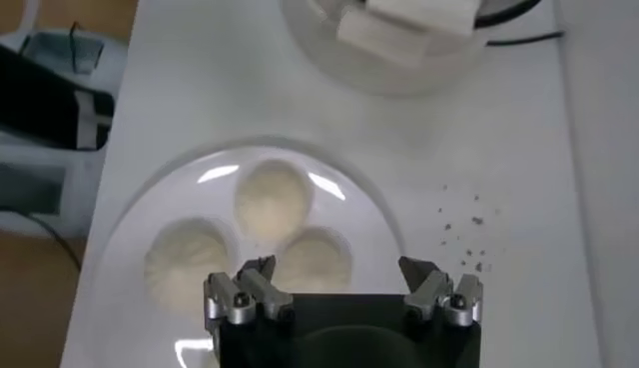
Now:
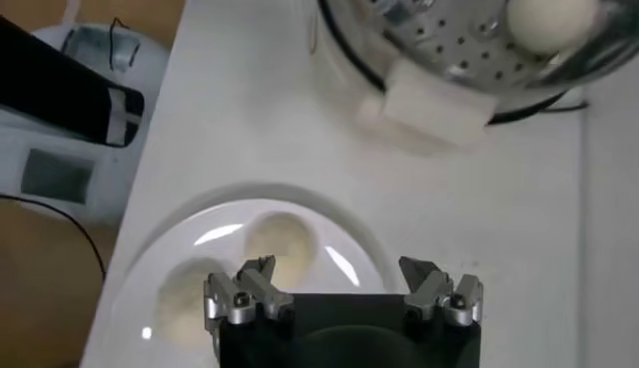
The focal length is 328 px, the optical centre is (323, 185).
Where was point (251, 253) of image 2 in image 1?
[242, 204]
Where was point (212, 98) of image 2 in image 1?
[183, 55]
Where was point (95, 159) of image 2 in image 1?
[66, 166]
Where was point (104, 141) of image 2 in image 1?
[74, 146]
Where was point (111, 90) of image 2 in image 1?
[77, 93]
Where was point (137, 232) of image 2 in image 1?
[115, 199]
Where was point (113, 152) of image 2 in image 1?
[85, 157]
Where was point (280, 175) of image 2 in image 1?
[263, 126]
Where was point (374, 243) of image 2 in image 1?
[371, 186]
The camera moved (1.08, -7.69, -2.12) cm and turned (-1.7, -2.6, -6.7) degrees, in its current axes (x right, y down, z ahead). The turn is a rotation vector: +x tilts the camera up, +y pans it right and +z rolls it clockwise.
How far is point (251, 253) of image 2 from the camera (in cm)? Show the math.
Same point in image 1: (242, 204)
Lens distortion: small
Without the rotation = (242, 204) rotated by (1.7, 2.6, 6.7) degrees = (257, 186)
Shift in y = 186 - 253 = -67 px
Pixels from centre = 186 - 185 = 1 px
Depth = (focal length × move down - pixels from centre × move ahead) / shift = (328 × (-7.69) - 1 × (-2.12)) / (-67) = (-2522.32 - (-2.12)) / (-67) = -2520.2 / (-67) = 37.6 cm
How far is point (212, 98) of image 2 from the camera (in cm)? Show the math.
Same point in image 1: (183, 55)
Lens distortion: small
Without the rotation = (183, 55) rotated by (1.7, 2.6, 6.7) degrees = (215, 31)
Shift in y = 31 - 98 = -67 px
Pixels from centre = 31 - 185 = -154 px
Depth = (focal length × move down - pixels from centre × move ahead) / shift = (328 × (-7.69) - (-154) × (-2.12)) / (-67) = (-2522.32 - 326.48) / (-67) = -2848.8 / (-67) = 42.5 cm
